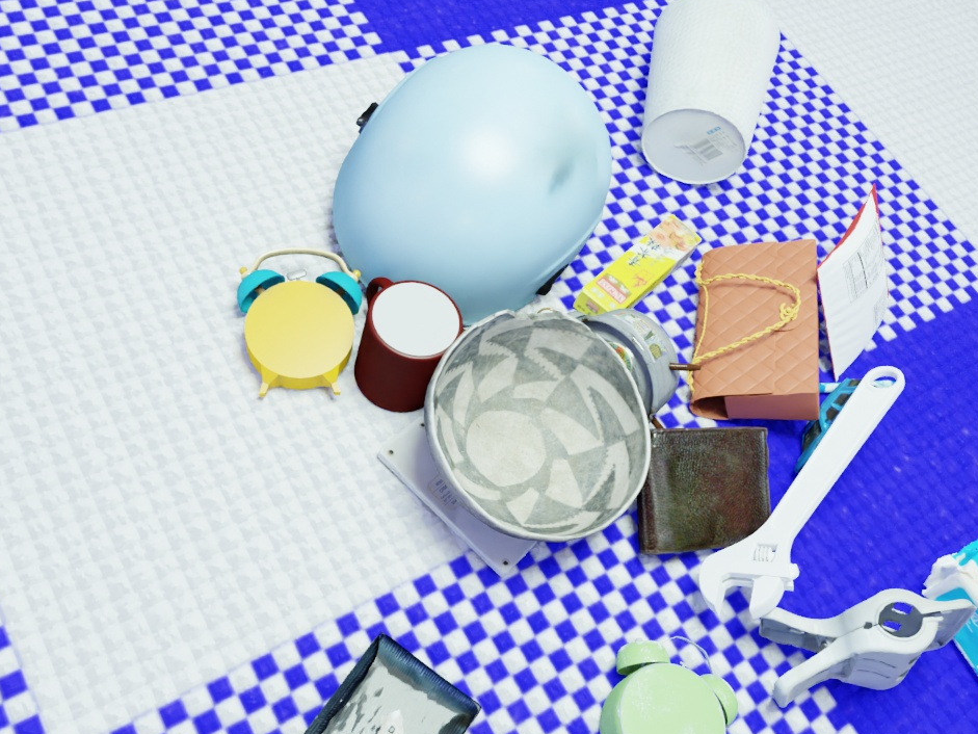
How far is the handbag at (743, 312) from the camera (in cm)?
85.8
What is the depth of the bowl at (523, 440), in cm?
72.4
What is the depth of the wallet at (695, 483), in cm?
76.5
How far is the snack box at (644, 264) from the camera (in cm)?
89.1
